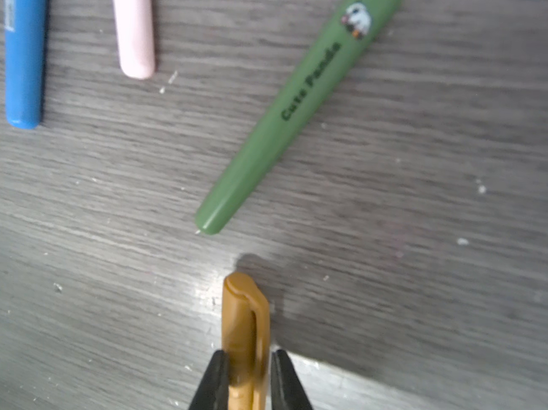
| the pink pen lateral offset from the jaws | 0.04 m left |
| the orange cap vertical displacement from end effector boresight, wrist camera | 0.02 m up |
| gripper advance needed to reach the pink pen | 0.04 m |
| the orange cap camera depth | 0.09 m |
